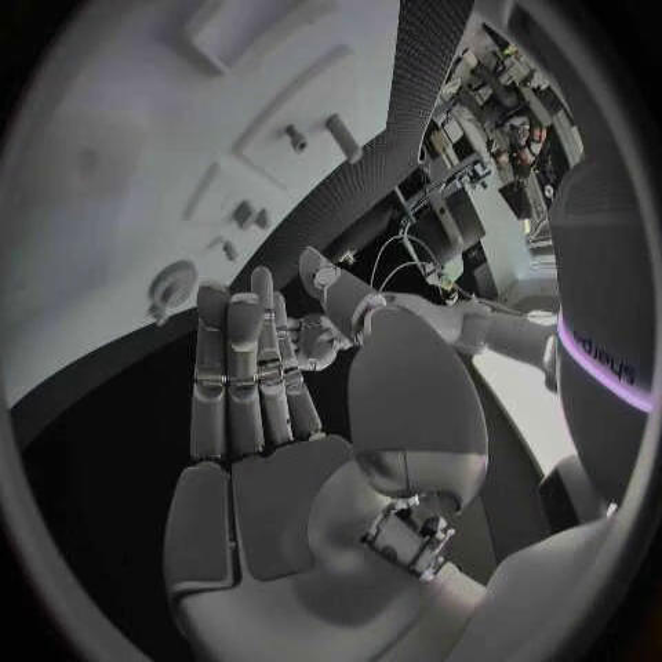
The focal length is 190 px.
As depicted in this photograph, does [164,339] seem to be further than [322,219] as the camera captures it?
No

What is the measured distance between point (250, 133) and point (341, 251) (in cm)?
145.3

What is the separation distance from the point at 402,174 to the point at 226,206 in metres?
0.531

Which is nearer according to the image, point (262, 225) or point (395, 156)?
point (262, 225)

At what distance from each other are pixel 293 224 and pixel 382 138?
0.676ft

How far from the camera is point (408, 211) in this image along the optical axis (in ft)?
3.315

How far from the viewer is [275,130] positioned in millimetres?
119

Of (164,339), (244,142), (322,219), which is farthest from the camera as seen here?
(322,219)

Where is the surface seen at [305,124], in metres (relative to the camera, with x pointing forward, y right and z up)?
(0.133, -0.020, 0.155)

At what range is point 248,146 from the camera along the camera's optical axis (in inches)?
4.64

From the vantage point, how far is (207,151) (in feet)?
0.309

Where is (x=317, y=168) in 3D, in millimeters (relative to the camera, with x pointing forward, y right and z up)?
(217, -12, 178)

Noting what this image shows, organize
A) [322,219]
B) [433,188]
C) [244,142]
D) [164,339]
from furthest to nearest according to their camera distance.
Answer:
[433,188]
[322,219]
[164,339]
[244,142]

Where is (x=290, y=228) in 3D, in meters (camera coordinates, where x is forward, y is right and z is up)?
(0.339, -0.071, 0.162)

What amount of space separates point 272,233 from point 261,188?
0.132 metres

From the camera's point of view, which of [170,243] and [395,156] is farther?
[395,156]

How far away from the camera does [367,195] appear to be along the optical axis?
0.463 meters

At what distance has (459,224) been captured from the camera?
3.351 feet

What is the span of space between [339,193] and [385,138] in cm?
13.3

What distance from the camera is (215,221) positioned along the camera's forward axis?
16.5 centimetres

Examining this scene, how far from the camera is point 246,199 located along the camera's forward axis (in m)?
0.173

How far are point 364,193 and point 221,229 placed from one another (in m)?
0.392

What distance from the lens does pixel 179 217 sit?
0.122m
